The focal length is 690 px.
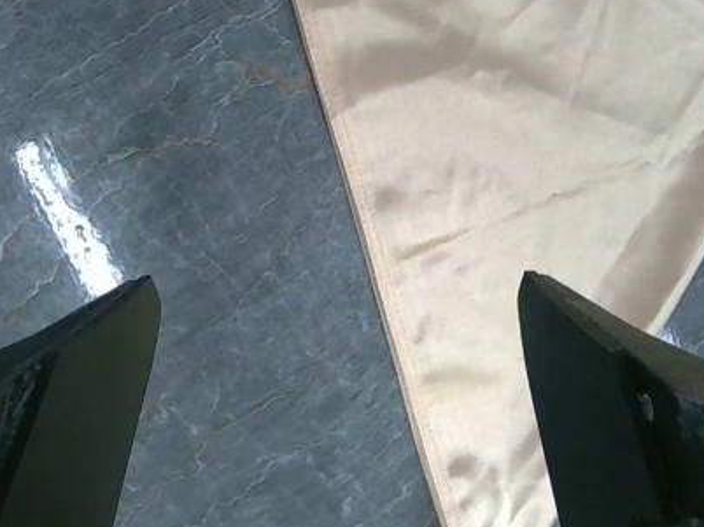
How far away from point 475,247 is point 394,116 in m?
0.079

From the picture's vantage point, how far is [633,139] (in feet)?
1.148

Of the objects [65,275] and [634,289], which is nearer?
[65,275]

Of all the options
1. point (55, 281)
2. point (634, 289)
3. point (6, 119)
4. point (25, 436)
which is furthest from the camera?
point (634, 289)

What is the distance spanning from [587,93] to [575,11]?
1.60 inches

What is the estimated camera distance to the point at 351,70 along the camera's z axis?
300 millimetres

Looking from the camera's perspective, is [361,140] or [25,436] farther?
[361,140]

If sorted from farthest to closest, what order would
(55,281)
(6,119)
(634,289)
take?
(634,289), (55,281), (6,119)

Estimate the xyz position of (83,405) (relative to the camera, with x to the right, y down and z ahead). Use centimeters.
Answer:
(-4.2, 2.2, 10.7)

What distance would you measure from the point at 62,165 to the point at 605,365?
0.245 m

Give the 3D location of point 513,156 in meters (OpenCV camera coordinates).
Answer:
(0.079, -0.053, 0.334)

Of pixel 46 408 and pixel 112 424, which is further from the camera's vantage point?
pixel 112 424

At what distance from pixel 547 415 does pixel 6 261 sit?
0.241 meters

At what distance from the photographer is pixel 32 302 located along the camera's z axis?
29.4 cm

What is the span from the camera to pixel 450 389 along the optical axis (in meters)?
0.364

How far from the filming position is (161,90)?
0.282 m

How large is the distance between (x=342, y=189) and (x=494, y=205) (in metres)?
0.078

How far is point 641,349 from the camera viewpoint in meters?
0.101

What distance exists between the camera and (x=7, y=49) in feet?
0.861

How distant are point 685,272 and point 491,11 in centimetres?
18.2

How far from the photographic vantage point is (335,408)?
350 mm

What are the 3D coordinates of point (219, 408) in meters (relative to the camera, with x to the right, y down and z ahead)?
(-0.063, 0.069, 0.333)

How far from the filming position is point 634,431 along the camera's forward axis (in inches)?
3.65
